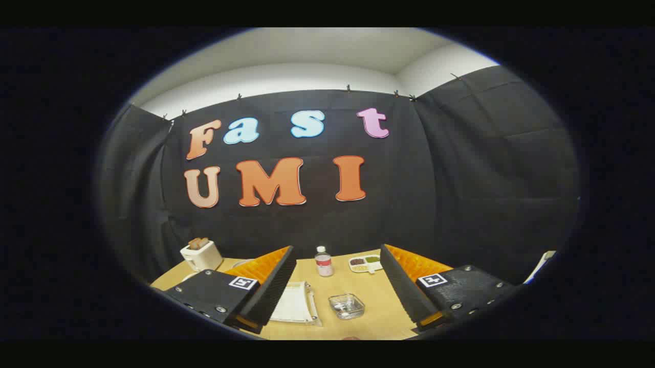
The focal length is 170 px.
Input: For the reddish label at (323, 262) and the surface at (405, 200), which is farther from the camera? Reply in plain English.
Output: Checking the reddish label at (323, 262) against the surface at (405, 200), the farther from the camera turns out to be the surface at (405, 200).
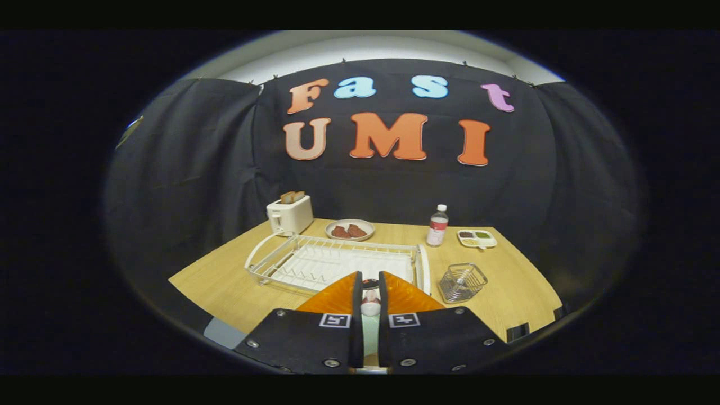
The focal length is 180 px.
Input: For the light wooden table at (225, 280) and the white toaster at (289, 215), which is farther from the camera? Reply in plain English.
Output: Checking the light wooden table at (225, 280) against the white toaster at (289, 215), the farther from the camera turns out to be the white toaster.
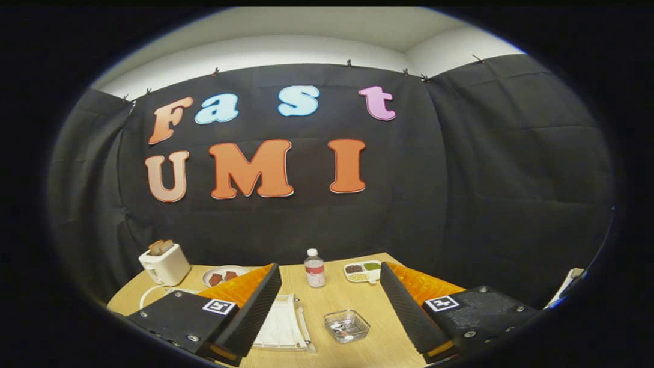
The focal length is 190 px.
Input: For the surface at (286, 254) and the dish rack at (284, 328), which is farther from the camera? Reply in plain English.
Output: Checking the surface at (286, 254) against the dish rack at (284, 328), the farther from the camera turns out to be the surface at (286, 254).
